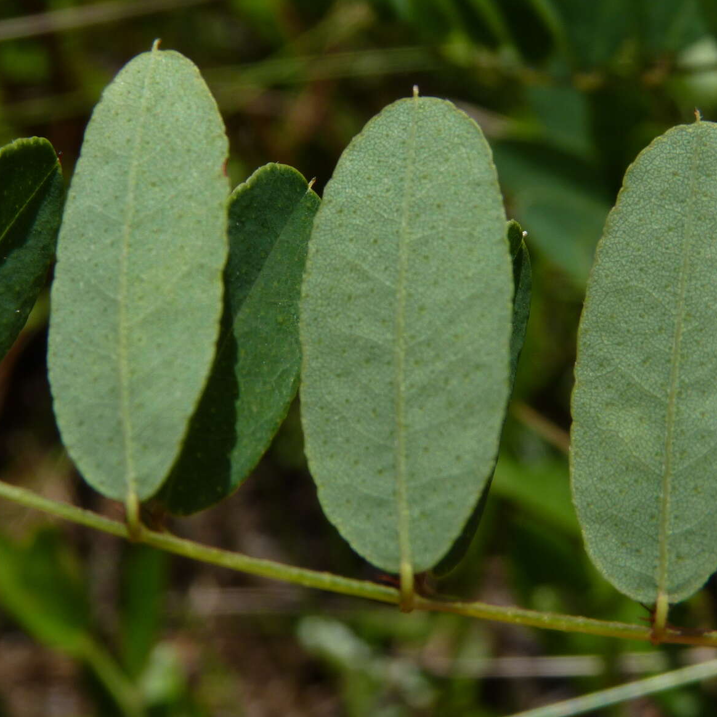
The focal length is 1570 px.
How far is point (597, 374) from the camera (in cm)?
7.5
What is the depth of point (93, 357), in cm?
7.5
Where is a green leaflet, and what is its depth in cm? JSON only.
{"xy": [677, 364], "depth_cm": 7.5}
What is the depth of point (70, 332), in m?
0.075
